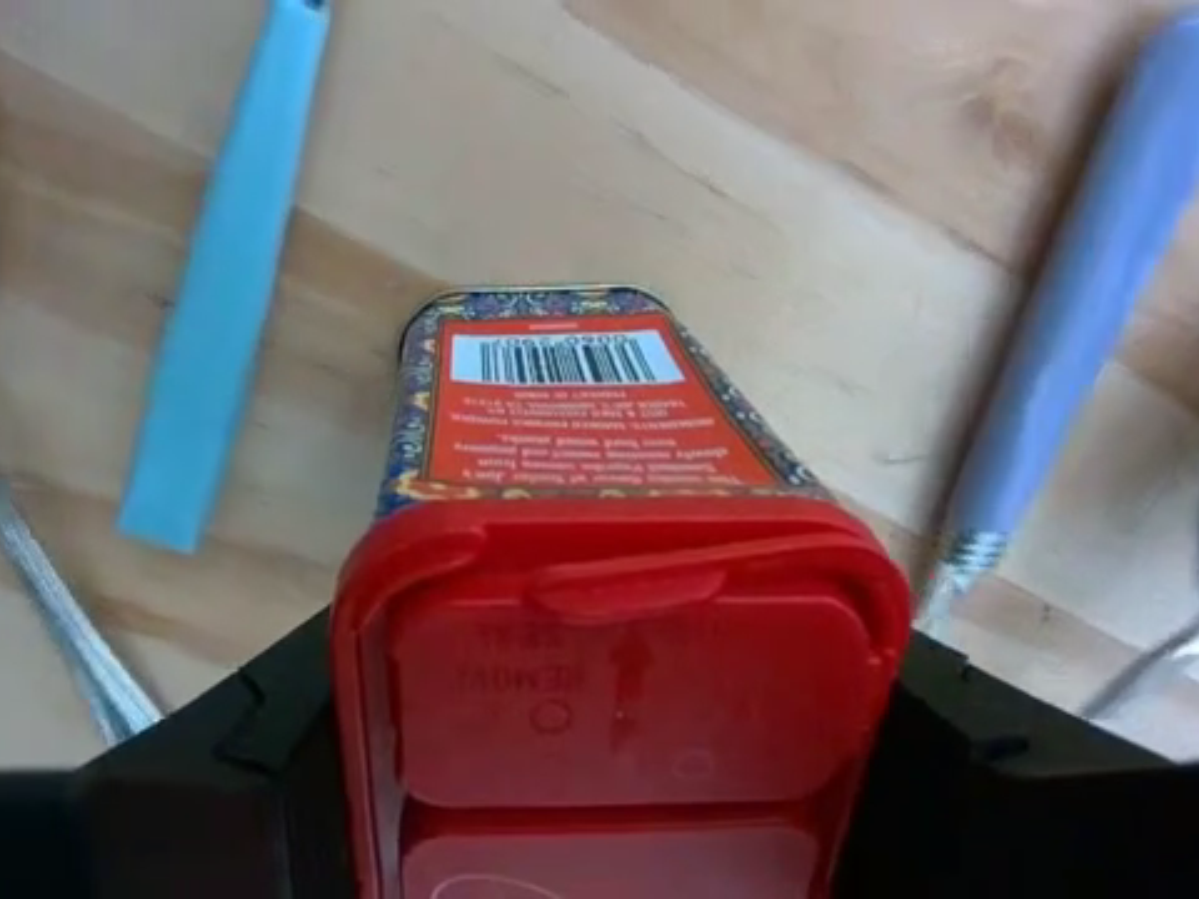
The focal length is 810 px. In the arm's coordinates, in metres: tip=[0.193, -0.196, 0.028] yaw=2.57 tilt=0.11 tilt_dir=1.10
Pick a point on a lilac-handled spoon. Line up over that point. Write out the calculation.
Lilac-handled spoon: at (1090, 275)
Spot straight below the gripper: (571, 598)
Error right in the picture: about 0.084 m
Error up in the picture: about 0.035 m
Picture right, in the arm's axes = (cos(yaw), sin(yaw)) = (cos(2.57), sin(2.57)) = (-0.841, 0.541)
Picture up, in the arm's axes = (-sin(yaw), cos(yaw)) = (-0.541, -0.841)
Move = error right * picture right + error up * picture up = 0.084 * (-0.841, 0.541) + 0.035 * (-0.541, -0.841) = (-0.090, 0.016) m
New position = tip + move = (0.193, -0.196) + (-0.090, 0.016) = (0.103, -0.180) m
Length of the move = sqrt((-0.090)^2 + 0.016^2) = 0.091 m
Lined up before moving (within 0.02 m)? 0.091 >= 0.02, so no
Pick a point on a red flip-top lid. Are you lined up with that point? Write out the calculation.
Red flip-top lid: at (595, 623)
Spot straight below the gripper: (571, 598)
Error right in the picture: about -0.002 m
Error up in the picture: about 0.027 m (as if seen from straight overhead; perspective puts the point's pixel below the landing spot)
Picture right, in the arm's axes = (cos(yaw), sin(yaw)) = (cos(2.57), sin(2.57)) = (-0.841, 0.541)
Picture up, in the arm's axes = (-sin(yaw), cos(yaw)) = (-0.541, -0.841)
Move = error right * picture right + error up * picture up = -0.002 * (-0.841, 0.541) + 0.027 * (-0.541, -0.841) = (-0.013, -0.024) m
New position = tip + move = (0.193, -0.196) + (-0.013, -0.024) = (0.180, -0.220) m
Length of the move = sqrt((-0.013)^2 + (-0.024)^2) = 0.027 m
Lined up (within 0.02 m)? 0.027 >= 0.02, so no
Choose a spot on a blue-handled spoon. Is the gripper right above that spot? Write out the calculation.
Blue-handled spoon: at (231, 275)
Spot straight below the gripper: (571, 598)
Error right in the picture: about -0.051 m
Error up in the picture: about 0.036 m
Picture right, in the arm's axes = (cos(yaw), sin(yaw)) = (cos(2.57), sin(2.57)) = (-0.841, 0.541)
Picture up, in the arm's axes = (-sin(yaw), cos(yaw)) = (-0.541, -0.841)
Move = error right * picture right + error up * picture up = -0.051 * (-0.841, 0.541) + 0.036 * (-0.541, -0.841) = (0.023, -0.058) m
New position = tip + move = (0.193, -0.196) + (0.023, -0.058) = (0.216, -0.254) m
Length of the move = sqrt(0.023^2 + (-0.058)^2) = 0.062 m
Lined up (within 0.02 m)? 0.062 >= 0.02, so no
